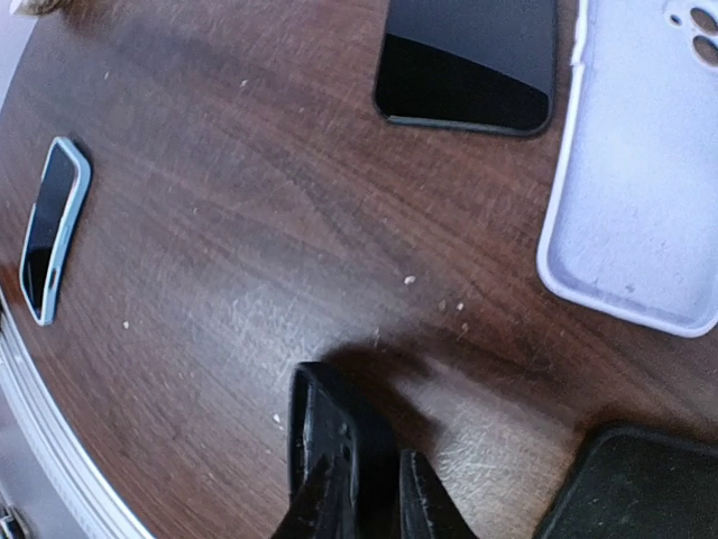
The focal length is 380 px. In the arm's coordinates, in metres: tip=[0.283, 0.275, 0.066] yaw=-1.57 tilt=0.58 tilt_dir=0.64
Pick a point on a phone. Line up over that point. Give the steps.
Phone: at (467, 64)
Spot straight below the gripper: (370, 470)
Error right in the image ≈ 0.025 m
Error up in the image ≈ 0.134 m
Image right, in the arm's axes = (cos(yaw), sin(yaw)) = (cos(-1.57), sin(-1.57)) = (0.001, -1.000)
Image up, in the arm's axes = (-sin(yaw), cos(yaw)) = (1.000, 0.001)
Move = error right × image right + error up × image up = 0.025 × (0.001, -1.000) + 0.134 × (1.000, 0.001) = (0.134, -0.025) m
Goal = tip + move = (0.283, 0.275) + (0.134, -0.025) = (0.417, 0.250) m
Length of the move = √(0.134² + (-0.025)²) = 0.136 m
Lined up to begin with (within 0.02 m)? 0.136 ≥ 0.02, so no
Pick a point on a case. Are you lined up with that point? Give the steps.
Case: at (629, 241)
Spot straight below the gripper: (370, 470)
Error right in the image ≈ 0.079 m
Error up in the image ≈ 0.063 m
Image right, in the arm's axes = (cos(yaw), sin(yaw)) = (cos(-1.57), sin(-1.57)) = (0.001, -1.000)
Image up, in the arm's axes = (-sin(yaw), cos(yaw)) = (1.000, 0.001)
Move = error right × image right + error up × image up = 0.079 × (0.001, -1.000) + 0.063 × (1.000, 0.001) = (0.063, -0.079) m
Goal = tip + move = (0.283, 0.275) + (0.063, -0.079) = (0.346, 0.196) m
Length of the move = √(0.063² + (-0.079)²) = 0.101 m
Lined up (within 0.02 m)? 0.101 ≥ 0.02, so no
